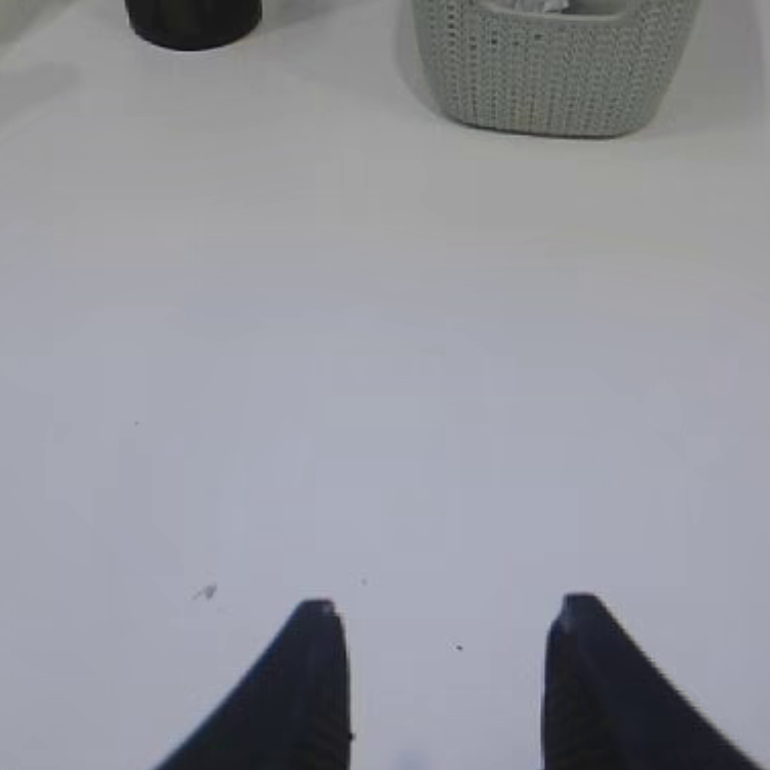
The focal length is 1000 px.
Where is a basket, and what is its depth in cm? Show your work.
Position in the image: (584, 70)
Endpoints: (420, 50), (682, 50)
Size in pixels = 682 - 420 = 262 px
True size ~ 13.3 cm
Depth = focal length * true size / size in pixels = 1000 * 13.3 / 262 = 50.8 cm
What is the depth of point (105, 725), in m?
0.34
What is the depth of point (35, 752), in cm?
33.1
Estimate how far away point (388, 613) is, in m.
0.36
